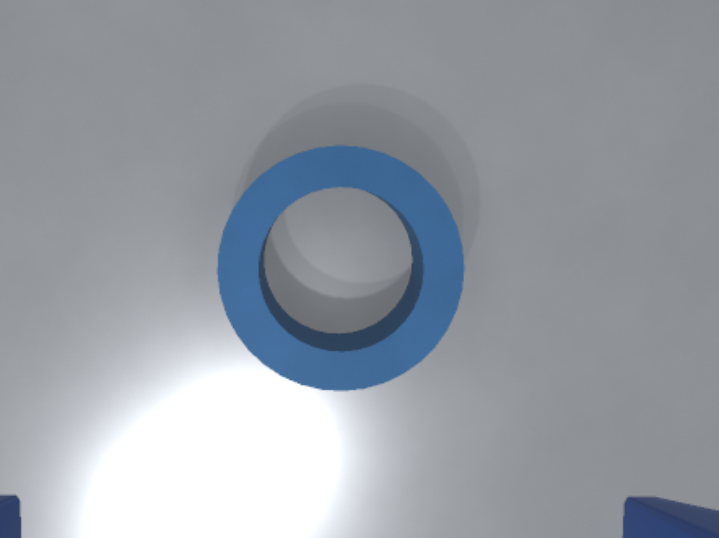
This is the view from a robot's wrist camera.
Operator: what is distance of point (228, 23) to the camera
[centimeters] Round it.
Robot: 44 cm
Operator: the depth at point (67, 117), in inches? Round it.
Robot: 17 in
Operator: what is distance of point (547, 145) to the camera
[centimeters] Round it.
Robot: 46 cm
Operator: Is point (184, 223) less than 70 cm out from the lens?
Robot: yes
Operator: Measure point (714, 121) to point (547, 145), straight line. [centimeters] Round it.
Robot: 9 cm
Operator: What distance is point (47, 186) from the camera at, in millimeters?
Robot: 445 mm
